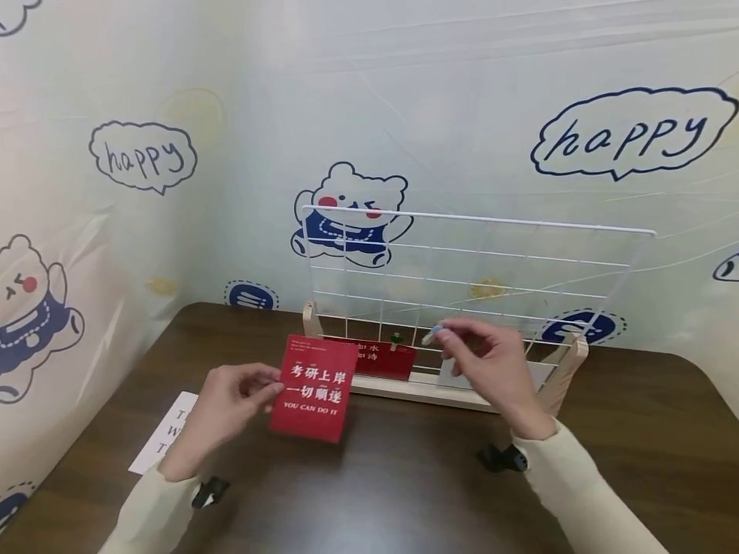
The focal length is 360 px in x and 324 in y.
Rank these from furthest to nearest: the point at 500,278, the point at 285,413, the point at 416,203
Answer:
the point at 500,278 → the point at 416,203 → the point at 285,413

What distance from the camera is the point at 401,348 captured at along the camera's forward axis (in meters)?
0.559

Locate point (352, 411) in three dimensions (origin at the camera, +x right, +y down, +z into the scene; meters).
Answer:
(-0.027, 0.234, 0.569)

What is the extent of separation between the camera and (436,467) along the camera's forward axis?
0.537 m

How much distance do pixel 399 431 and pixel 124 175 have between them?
60.3 centimetres

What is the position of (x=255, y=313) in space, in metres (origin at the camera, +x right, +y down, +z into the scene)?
(-0.263, 0.092, 0.811)

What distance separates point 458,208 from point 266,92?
1.014 ft

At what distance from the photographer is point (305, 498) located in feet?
1.597

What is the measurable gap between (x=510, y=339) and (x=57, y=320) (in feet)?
2.058

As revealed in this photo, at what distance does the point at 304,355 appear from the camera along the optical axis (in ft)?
1.506

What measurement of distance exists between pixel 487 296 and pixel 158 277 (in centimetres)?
62.9

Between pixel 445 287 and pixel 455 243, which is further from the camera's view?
pixel 445 287

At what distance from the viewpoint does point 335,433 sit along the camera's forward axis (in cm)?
46.4

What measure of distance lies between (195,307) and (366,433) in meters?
0.514

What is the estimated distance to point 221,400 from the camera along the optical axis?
1.269 ft

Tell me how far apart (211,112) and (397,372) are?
0.508 m

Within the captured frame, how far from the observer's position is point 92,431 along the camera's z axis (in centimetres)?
55.4

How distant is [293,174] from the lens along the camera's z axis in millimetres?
525

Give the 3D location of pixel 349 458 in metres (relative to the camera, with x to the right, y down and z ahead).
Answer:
(-0.029, 0.295, 0.530)

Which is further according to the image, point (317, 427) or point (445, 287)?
point (445, 287)

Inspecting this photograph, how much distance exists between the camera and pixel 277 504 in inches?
18.74

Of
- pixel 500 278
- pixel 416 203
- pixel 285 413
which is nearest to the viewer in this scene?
pixel 285 413
